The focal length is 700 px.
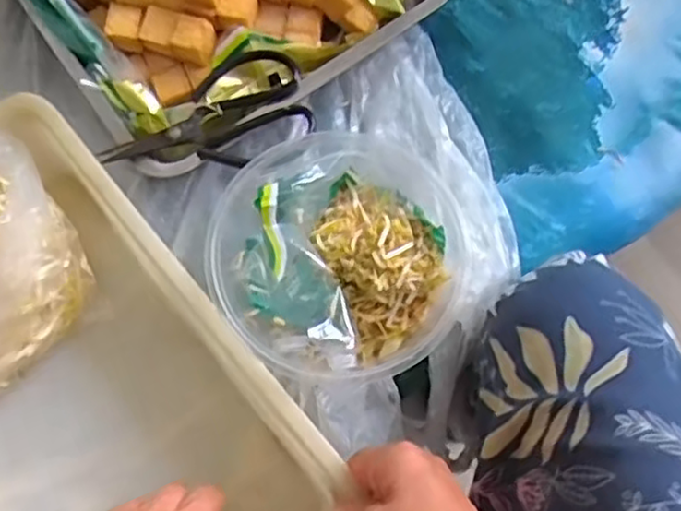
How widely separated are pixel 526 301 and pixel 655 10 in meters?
0.292

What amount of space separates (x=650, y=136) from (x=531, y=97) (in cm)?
9.5

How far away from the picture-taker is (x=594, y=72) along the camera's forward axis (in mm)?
559

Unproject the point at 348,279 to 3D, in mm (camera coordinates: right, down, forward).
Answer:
(5, 16, 471)

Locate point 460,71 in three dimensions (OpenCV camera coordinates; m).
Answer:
(0.097, -0.148, 0.561)

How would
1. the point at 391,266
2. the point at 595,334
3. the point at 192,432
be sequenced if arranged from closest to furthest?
the point at 595,334 < the point at 391,266 < the point at 192,432

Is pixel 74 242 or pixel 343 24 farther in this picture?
pixel 343 24

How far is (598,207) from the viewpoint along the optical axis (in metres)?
0.525

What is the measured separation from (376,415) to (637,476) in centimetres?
18.2

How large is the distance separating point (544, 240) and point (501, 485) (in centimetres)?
18.2

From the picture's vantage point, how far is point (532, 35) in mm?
571

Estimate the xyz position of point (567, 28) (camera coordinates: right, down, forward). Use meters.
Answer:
(0.186, -0.186, 0.570)

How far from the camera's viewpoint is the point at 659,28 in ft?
1.819

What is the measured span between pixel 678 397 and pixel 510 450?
10.0 cm

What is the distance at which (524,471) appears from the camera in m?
0.420

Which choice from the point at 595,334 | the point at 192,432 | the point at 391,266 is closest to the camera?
the point at 595,334

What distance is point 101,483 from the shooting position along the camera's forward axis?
0.500 meters

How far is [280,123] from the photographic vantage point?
554 mm

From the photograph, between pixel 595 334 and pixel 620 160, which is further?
pixel 620 160

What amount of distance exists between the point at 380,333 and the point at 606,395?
0.520 ft

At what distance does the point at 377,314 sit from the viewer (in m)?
0.475

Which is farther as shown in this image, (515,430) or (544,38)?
(544,38)

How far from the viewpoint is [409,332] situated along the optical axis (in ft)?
1.566
